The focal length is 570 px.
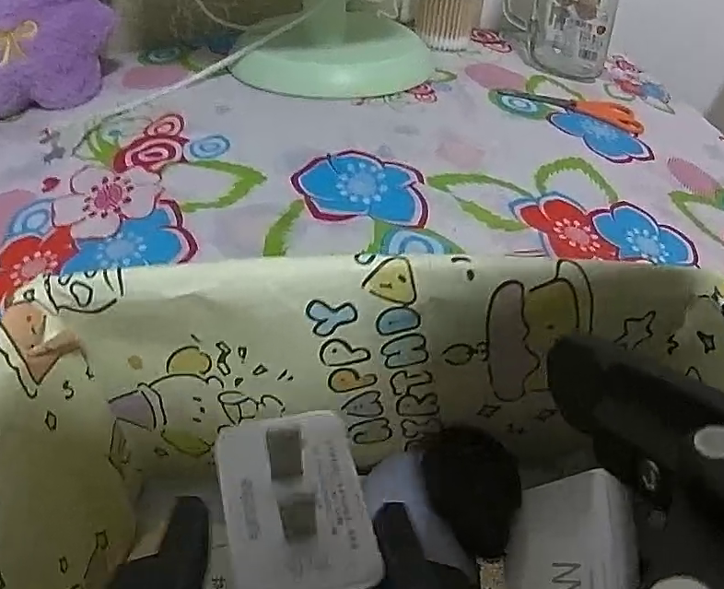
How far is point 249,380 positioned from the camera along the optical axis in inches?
5.61

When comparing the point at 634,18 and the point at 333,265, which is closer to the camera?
the point at 333,265

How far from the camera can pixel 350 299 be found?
0.427 feet

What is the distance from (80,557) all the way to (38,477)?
0.030 metres

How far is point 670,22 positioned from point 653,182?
1.460 feet

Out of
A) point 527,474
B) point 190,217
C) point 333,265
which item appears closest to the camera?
point 333,265

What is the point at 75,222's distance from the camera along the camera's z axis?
292mm

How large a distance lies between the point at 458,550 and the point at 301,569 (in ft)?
0.206

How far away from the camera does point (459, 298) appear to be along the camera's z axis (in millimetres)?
134

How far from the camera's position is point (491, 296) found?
5.32 inches

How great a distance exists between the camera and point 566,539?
0.444ft

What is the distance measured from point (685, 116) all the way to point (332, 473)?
541mm

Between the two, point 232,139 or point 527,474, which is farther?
point 232,139

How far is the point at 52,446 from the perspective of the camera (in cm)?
11.6

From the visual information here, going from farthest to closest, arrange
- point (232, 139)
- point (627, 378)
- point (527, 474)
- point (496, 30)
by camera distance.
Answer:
point (496, 30) > point (232, 139) > point (527, 474) > point (627, 378)

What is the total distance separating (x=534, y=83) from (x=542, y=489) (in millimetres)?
415

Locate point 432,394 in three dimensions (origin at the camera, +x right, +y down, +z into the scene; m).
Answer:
(0.020, 0.027, 0.155)

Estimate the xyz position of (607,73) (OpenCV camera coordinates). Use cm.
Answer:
(26.2, -23.6, 52.6)

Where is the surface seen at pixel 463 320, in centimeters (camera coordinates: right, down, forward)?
(2.5, 0.6, 13.8)

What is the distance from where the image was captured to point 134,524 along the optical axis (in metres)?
0.158

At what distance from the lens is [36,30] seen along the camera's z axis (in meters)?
0.353

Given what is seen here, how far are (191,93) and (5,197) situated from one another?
169 millimetres

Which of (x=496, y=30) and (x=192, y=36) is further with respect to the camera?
(x=496, y=30)
